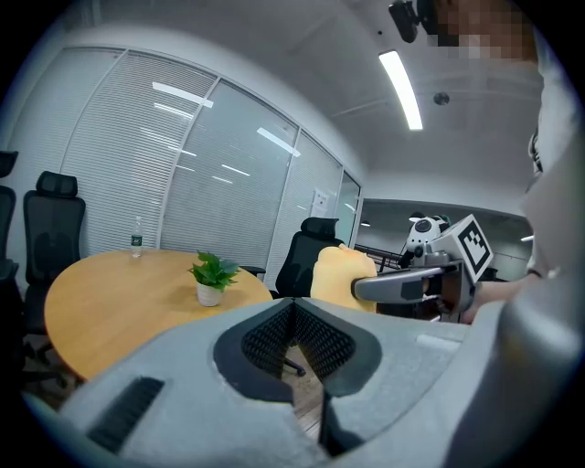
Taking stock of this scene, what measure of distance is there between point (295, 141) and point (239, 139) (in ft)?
2.42

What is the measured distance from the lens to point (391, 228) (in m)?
3.41

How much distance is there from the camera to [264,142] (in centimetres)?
131.7

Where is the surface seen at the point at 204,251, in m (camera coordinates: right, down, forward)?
(-0.807, 0.184, 1.122)

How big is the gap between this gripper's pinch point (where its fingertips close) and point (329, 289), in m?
0.07

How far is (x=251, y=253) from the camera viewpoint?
143.6cm

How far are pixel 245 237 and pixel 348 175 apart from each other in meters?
2.27

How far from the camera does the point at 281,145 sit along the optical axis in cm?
145.6

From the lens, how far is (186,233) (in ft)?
3.28

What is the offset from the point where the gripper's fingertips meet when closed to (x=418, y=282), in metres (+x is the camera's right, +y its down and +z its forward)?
(0.128, 0.003, 0.005)

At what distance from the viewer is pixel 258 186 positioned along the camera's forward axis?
136.6cm

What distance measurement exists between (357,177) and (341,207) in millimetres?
853

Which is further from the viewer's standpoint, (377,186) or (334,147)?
(377,186)

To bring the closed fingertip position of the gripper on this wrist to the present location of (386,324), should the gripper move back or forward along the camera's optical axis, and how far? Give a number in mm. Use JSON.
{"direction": "back", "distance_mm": 49}

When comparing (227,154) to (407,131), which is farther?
(407,131)

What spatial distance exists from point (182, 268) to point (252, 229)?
2.680ft

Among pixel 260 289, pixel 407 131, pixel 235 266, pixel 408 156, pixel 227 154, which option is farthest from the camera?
pixel 408 156

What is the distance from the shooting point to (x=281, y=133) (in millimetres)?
1420

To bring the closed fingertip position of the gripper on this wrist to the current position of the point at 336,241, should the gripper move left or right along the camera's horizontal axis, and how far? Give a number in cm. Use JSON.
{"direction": "right", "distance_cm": 28.1}

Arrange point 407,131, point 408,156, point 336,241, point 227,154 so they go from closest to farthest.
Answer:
point 336,241, point 227,154, point 407,131, point 408,156

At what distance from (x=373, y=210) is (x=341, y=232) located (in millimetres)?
2055

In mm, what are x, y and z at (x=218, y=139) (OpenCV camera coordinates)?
(-679, -835, 1021)

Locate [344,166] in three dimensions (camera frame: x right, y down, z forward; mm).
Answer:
(921, -1173, 2279)

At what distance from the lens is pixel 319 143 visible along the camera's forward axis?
179.8cm

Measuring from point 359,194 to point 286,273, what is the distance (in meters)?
2.67

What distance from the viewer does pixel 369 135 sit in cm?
235.3

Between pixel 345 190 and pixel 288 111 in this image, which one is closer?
pixel 288 111
